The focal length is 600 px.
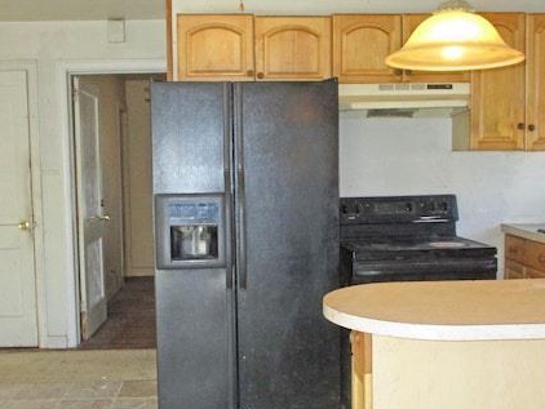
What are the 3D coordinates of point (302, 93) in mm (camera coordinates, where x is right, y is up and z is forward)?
(139, 511, 2782)

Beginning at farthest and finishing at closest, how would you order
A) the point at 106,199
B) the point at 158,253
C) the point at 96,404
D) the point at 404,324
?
the point at 106,199 → the point at 96,404 → the point at 158,253 → the point at 404,324

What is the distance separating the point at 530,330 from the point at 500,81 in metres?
2.17

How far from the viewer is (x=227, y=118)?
2.74 metres

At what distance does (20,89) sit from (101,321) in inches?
75.9

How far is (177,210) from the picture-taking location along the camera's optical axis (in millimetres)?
2718

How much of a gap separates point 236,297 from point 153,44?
224cm

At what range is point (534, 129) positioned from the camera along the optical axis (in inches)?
133

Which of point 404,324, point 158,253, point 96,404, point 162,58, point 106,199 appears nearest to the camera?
point 404,324

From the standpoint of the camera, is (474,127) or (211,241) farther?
(474,127)

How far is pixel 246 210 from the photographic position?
109 inches

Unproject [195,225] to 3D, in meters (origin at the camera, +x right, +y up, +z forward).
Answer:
(-0.35, -0.10, 2.74)

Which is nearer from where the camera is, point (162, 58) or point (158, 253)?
point (158, 253)

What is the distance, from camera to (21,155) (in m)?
4.22

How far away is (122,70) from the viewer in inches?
166

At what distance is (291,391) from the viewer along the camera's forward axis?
280 centimetres

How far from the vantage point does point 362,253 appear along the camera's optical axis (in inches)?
114

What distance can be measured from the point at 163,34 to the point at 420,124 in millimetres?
1914

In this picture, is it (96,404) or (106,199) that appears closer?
(96,404)

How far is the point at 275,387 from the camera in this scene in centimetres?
279

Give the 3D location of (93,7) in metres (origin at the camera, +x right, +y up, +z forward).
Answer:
(-1.14, 1.26, 3.83)

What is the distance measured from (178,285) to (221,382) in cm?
50

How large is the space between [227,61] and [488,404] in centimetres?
220
